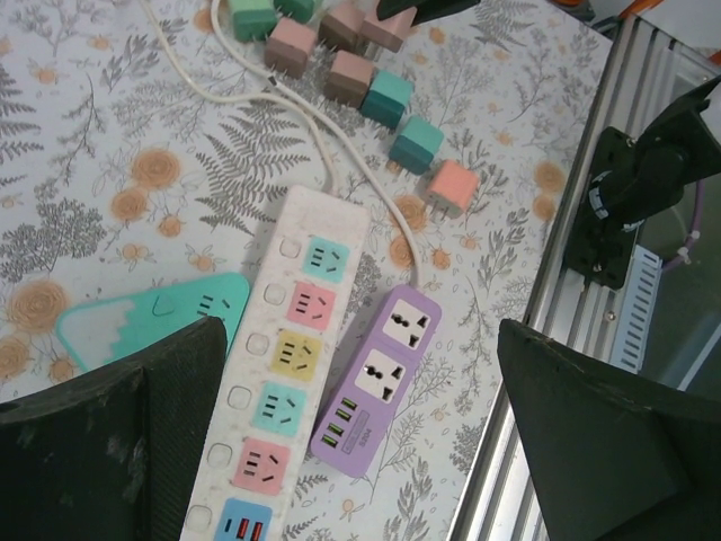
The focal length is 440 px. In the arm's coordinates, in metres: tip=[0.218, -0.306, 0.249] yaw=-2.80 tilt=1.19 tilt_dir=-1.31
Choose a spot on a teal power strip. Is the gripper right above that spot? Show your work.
Teal power strip: pixel (104, 331)
Where the gripper would land: (304, 376)
Error right in the image ≈ -0.143 m
Error up in the image ≈ 0.024 m
Image right, in the arm's axes = (cos(yaw), sin(yaw)) = (cos(-2.80), sin(-2.80)) = (-0.942, -0.335)
Image up, in the arm's axes = (-sin(yaw), cos(yaw)) = (0.335, -0.942)
Move = error right × image right + error up × image up = -0.143 × (-0.942, -0.335) + 0.024 × (0.335, -0.942) = (0.143, 0.025) m
New position = tip + move = (0.218, -0.306) + (0.143, 0.025) = (0.361, -0.281) m
Distance to move = √(0.143² + 0.025²) = 0.145 m
Lined up (within 0.02 m)? 0.145 ≥ 0.02, so no
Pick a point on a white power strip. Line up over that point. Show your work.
White power strip: pixel (282, 354)
Where the gripper would land: (304, 376)
Error right in the image ≈ -0.018 m
Error up in the image ≈ 0.016 m
Image right, in the arm's axes = (cos(yaw), sin(yaw)) = (cos(-2.80), sin(-2.80)) = (-0.942, -0.335)
Image up, in the arm's axes = (-sin(yaw), cos(yaw)) = (0.335, -0.942)
Move = error right × image right + error up × image up = -0.018 × (-0.942, -0.335) + 0.016 × (0.335, -0.942) = (0.022, -0.009) m
New position = tip + move = (0.218, -0.306) + (0.022, -0.009) = (0.240, -0.315) m
Distance to move = √(0.022² + (-0.009)²) = 0.024 m
Lined up already (within 0.02 m)? 0.024 ≥ 0.02, so no
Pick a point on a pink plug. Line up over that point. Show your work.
Pink plug: pixel (454, 185)
Where the gripper would land: (304, 376)
Error right in the image ≈ 0.138 m
Error up in the image ≈ 0.185 m
Image right, in the arm's axes = (cos(yaw), sin(yaw)) = (cos(-2.80), sin(-2.80)) = (-0.942, -0.335)
Image up, in the arm's axes = (-sin(yaw), cos(yaw)) = (0.335, -0.942)
Move = error right × image right + error up × image up = 0.138 × (-0.942, -0.335) + 0.185 × (0.335, -0.942) = (-0.068, -0.220) m
New position = tip + move = (0.218, -0.306) + (-0.068, -0.220) = (0.150, -0.526) m
Distance to move = √((-0.068)² + (-0.220)²) = 0.230 m
Lined up already (within 0.02 m)? 0.230 ≥ 0.02, so no
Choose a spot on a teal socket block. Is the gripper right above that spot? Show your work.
Teal socket block: pixel (254, 17)
Where the gripper would land: (304, 376)
Error right in the image ≈ -0.066 m
Error up in the image ≈ 0.343 m
Image right, in the arm's axes = (cos(yaw), sin(yaw)) = (cos(-2.80), sin(-2.80)) = (-0.942, -0.335)
Image up, in the arm's axes = (-sin(yaw), cos(yaw)) = (0.335, -0.942)
Move = error right × image right + error up × image up = -0.066 × (-0.942, -0.335) + 0.343 × (0.335, -0.942) = (0.177, -0.301) m
New position = tip + move = (0.218, -0.306) + (0.177, -0.301) = (0.395, -0.607) m
Distance to move = √(0.177² + (-0.301)²) = 0.349 m
Lined up (within 0.02 m)? 0.349 ≥ 0.02, so no
